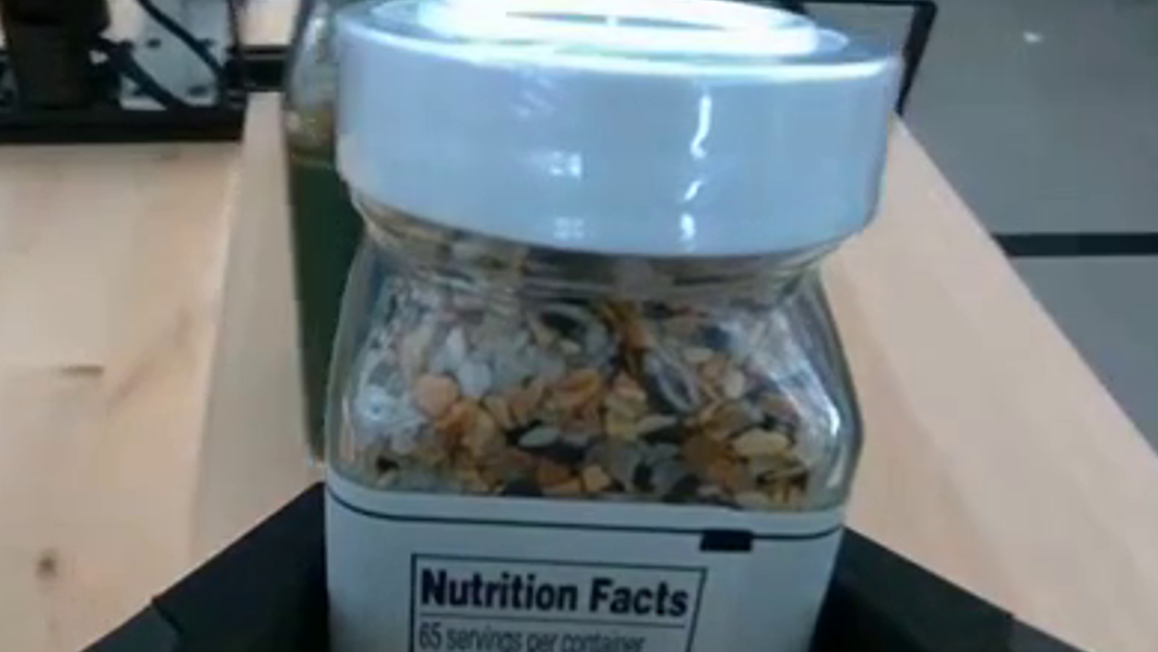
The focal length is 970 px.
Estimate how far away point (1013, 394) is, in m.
0.21
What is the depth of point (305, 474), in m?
0.18
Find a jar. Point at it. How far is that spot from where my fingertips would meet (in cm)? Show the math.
Where the fingertips would meet: pixel (558, 532), depth ≈ 10.9 cm
Jar: pixel (587, 421), depth ≈ 7.2 cm
Forward = object depth - fingertip depth = 7.2 - 10.9 = -3.7 cm
Right of the fingertips ≈ -0.1 cm
Down from the fingertips ≈ -1.5 cm
Straight-line distance = sqrt(forward^2 + right^2 + down^2) = sqrt((-3.7)^2 + (-0.1)^2 + (-1.5)^2) = 4.0 cm
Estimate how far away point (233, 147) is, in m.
0.53
